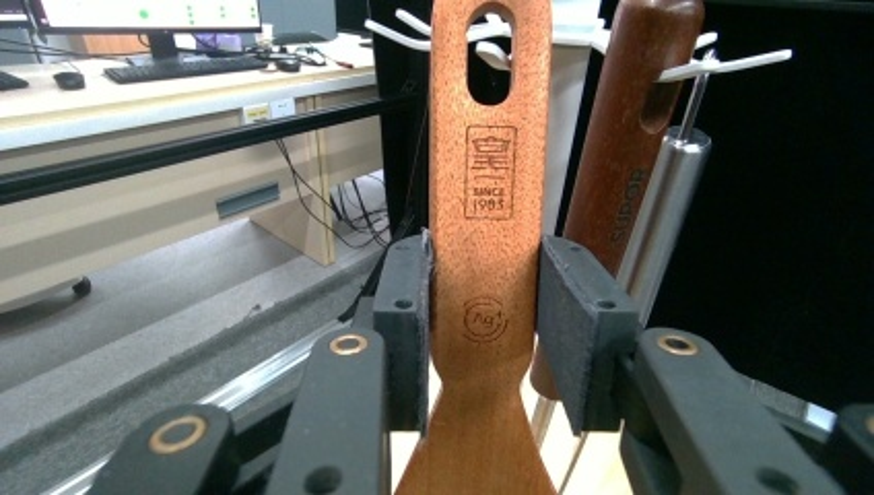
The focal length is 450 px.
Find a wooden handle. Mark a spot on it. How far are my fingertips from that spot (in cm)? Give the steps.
Where the fingertips would meet: pixel (475, 277), depth: about 11.4 cm
Wooden handle: pixel (656, 25), depth: about 9.8 cm
Ahead = object depth - fingertip depth = 9.8 - 11.4 = -1.6 cm
Right of the fingertips: about 3.9 cm
Down from the fingertips: about -5.7 cm
Distance = sqrt(ahead^2 + right^2 + down^2) = sqrt((-1.6)^2 + 3.9^2 + (-5.7)^2) = 7.1 cm
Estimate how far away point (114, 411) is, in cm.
116.3
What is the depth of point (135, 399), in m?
1.198
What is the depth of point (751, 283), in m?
1.093
